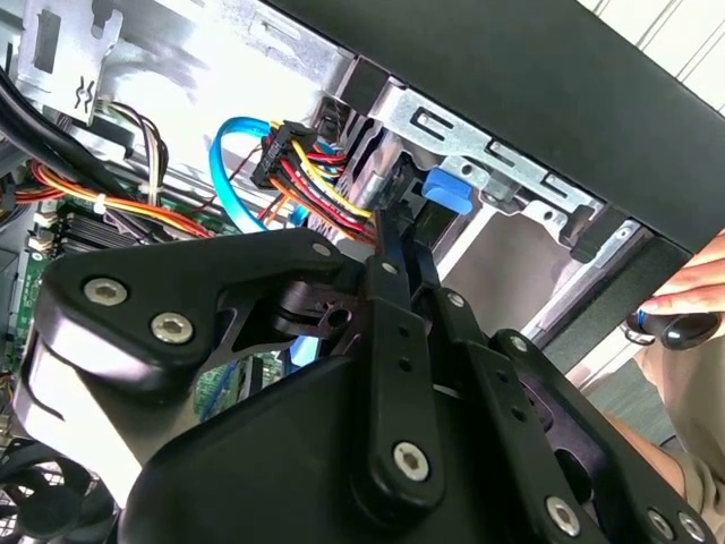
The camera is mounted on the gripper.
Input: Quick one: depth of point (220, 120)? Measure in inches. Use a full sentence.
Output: From the viewpoint of this photo, point (220, 120) is 11.2 inches away.
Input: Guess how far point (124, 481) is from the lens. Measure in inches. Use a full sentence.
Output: From the lens, point (124, 481) is about 2.6 inches away.
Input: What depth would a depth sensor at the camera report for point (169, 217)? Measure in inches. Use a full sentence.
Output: The z-distance from the camera to point (169, 217) is 8.6 inches.
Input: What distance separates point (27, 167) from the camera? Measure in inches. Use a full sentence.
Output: Measured from the camera, point (27, 167) is 10.4 inches away.
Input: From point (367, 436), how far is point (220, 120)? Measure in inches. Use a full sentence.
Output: Measured point to point, point (367, 436) and point (220, 120) are 10.4 inches apart.
